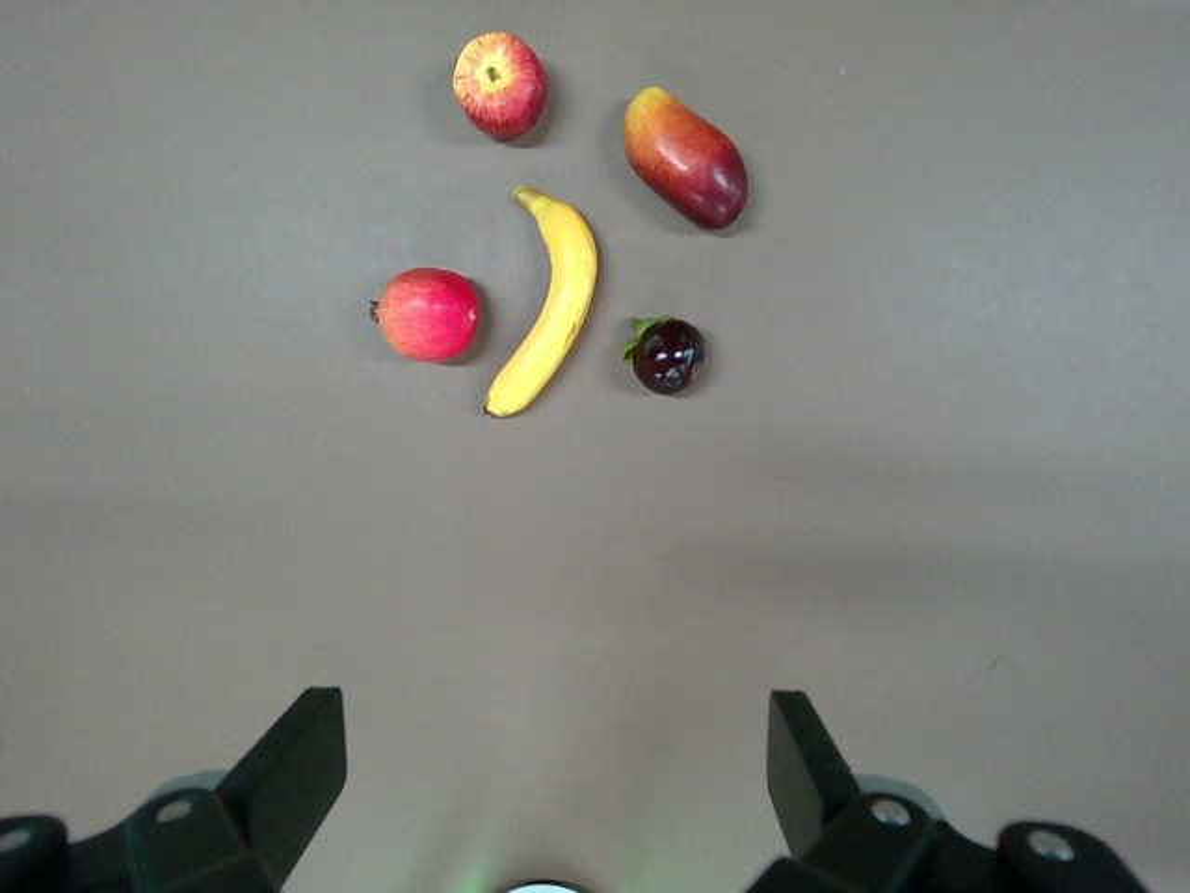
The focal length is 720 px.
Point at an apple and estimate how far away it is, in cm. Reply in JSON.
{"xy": [497, 69], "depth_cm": 53.1}
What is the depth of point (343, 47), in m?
0.594
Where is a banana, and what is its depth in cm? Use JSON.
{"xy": [530, 367], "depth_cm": 59.2}
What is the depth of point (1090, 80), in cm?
56.9
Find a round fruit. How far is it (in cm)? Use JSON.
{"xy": [662, 352], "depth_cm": 56.8}
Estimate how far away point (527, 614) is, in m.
0.663
